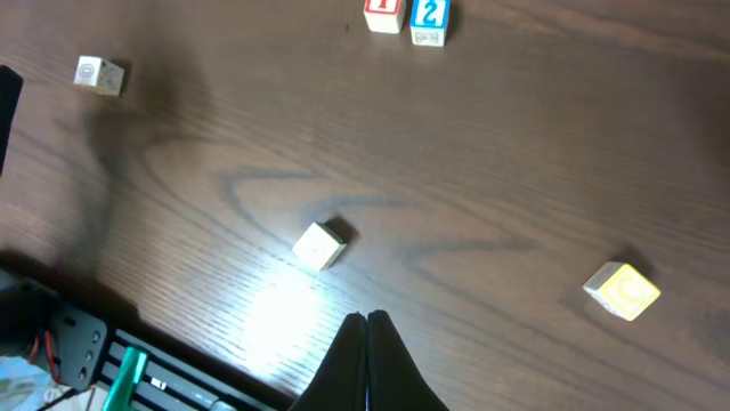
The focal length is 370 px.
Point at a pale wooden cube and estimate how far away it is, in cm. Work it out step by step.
Pixel: (317, 249)
Edges: (306, 262), (331, 231)
Size in the image = sqrt((331 - 306)^2 + (262 - 231)^2) = 40 px
True size ≈ 3.4 cm
Distance = focal length * true size / size in the image = 370 * 3.4 / 40 = 31.4 cm
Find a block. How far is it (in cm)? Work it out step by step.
Pixel: (617, 285)
Edges: (606, 307), (638, 271)
Size in the image = sqrt((638 - 606)^2 + (307 - 271)^2) = 48 px
True size ≈ 3.4 cm
Distance = focal length * true size / size in the image = 370 * 3.4 / 48 = 26.2 cm
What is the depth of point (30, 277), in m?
0.408
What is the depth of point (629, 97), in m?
0.301
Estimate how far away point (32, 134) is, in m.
0.428
